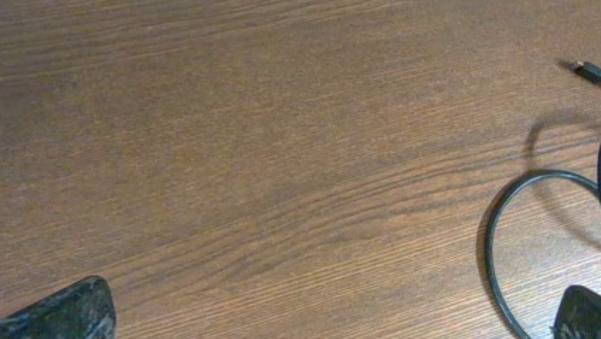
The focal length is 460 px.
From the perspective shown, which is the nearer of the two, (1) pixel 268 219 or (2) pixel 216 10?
(1) pixel 268 219

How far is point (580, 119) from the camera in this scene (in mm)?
346

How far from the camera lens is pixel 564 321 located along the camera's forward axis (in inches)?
3.59

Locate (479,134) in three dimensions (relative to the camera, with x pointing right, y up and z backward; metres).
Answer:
(0.137, 0.027, -0.340)

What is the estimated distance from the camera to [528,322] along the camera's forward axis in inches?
12.26

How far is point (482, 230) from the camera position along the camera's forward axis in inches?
12.75

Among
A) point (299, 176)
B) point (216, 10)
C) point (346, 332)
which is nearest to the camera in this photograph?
point (346, 332)

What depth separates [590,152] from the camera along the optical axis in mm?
341

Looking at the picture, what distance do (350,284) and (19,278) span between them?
0.684 ft

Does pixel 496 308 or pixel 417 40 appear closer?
pixel 496 308

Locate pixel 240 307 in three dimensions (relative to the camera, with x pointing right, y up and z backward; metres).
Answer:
(-0.038, -0.088, -0.307)

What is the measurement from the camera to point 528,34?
0.36 meters

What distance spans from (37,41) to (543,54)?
38.7 centimetres

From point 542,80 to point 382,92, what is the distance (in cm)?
13.5

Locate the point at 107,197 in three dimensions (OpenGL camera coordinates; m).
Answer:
(-0.127, -0.018, -0.319)

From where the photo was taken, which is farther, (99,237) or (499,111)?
(499,111)

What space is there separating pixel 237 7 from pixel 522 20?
0.23 metres

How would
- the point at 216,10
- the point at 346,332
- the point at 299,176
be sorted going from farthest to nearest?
1. the point at 216,10
2. the point at 299,176
3. the point at 346,332

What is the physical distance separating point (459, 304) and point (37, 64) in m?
0.34

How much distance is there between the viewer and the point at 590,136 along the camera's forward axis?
13.54 inches

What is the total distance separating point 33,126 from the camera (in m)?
0.33

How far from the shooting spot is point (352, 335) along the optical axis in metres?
0.31

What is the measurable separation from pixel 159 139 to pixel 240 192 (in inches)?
2.64
